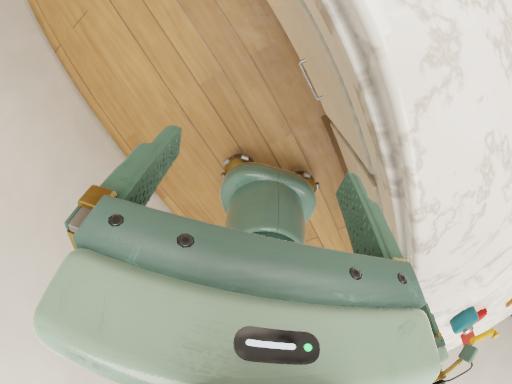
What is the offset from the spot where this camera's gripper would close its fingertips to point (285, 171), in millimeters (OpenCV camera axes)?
(131, -75, 932)

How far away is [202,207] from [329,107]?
98.5 centimetres

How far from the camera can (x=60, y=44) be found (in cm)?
84.4

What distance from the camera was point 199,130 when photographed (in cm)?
117.3

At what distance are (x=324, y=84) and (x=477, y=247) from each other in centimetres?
59.3

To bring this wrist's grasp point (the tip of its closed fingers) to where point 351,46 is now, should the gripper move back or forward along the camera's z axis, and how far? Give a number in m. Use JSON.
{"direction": "forward", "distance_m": 0.039}

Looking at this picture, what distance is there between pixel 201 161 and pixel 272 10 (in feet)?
2.82

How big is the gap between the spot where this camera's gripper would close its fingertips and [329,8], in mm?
170

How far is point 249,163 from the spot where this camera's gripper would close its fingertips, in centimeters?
92.7

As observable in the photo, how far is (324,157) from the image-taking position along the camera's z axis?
1.23 m

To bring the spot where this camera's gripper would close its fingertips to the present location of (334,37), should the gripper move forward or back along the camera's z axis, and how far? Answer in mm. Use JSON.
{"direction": "forward", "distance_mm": 52}

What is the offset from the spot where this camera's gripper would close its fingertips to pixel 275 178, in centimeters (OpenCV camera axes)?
(7.9, -3.9, 87.3)

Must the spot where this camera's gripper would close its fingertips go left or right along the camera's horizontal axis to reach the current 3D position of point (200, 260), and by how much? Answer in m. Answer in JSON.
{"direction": "left", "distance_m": 0.019}

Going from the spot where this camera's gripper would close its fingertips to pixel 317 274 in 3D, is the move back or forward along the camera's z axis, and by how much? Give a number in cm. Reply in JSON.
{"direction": "back", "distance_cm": 9.0}

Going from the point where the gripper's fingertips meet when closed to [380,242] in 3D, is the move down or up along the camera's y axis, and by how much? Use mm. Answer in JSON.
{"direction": "down", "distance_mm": 44}

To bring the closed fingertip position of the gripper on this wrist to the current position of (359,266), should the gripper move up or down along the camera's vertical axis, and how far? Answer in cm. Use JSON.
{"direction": "down", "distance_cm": 4.3}

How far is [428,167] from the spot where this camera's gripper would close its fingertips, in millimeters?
201

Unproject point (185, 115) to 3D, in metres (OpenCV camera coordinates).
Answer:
(-0.359, -0.389, 1.127)

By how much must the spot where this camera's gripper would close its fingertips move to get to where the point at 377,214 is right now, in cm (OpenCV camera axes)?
(6.1, 3.2, -3.4)

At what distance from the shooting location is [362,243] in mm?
114
